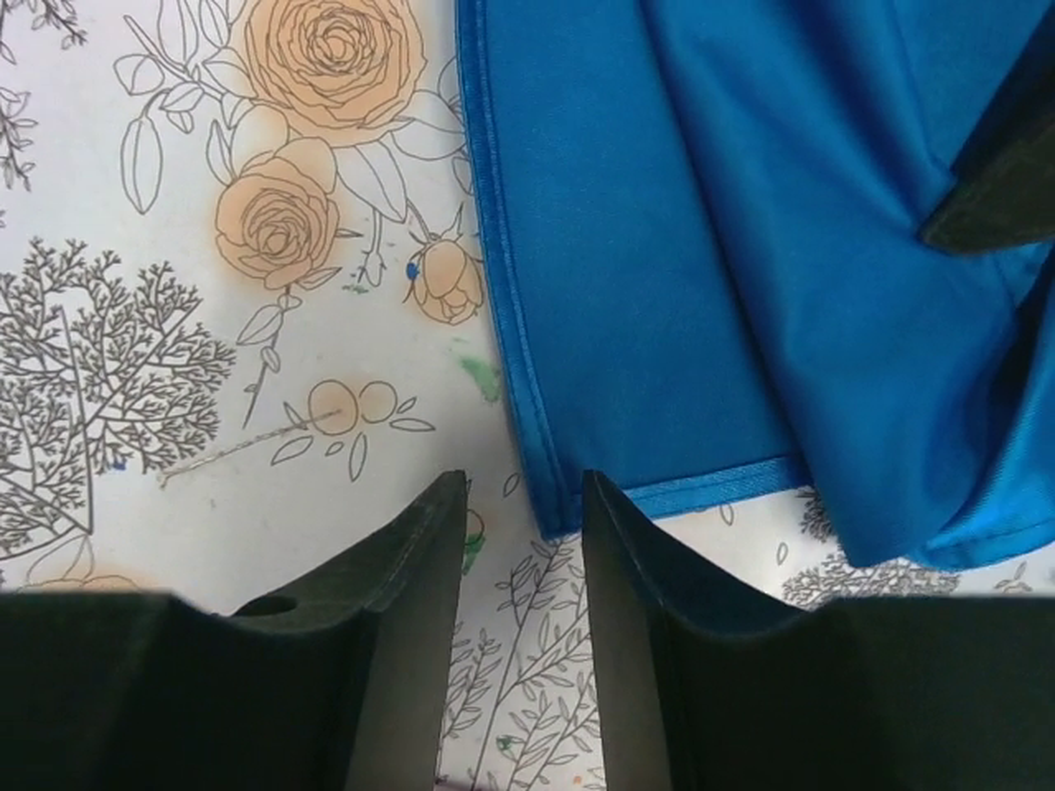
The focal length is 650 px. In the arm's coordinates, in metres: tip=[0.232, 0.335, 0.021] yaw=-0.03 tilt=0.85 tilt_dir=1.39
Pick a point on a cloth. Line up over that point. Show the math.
Cloth: pixel (727, 312)
Going straight down, the gripper lands at: (518, 481)
Gap right in the picture ~ 0.051 m
Gap up in the picture ~ 0.042 m
Picture right, in the arm's axes = (cos(yaw), sin(yaw)) = (cos(-0.03), sin(-0.03)) = (1.000, -0.030)
Picture up, in the arm's axes = (-sin(yaw), cos(yaw)) = (0.030, 1.000)
Move = gap right * picture right + gap up * picture up = 0.051 * (1.000, -0.030) + 0.042 * (0.030, 1.000) = (0.052, 0.040) m
Target = tip + move = (0.232, 0.335) + (0.052, 0.040) = (0.284, 0.375) m
Distance to move = sqrt(0.052**2 + 0.040**2) = 0.066 m
Already lined up (within 0.02 m)? 0.066 >= 0.02, so no
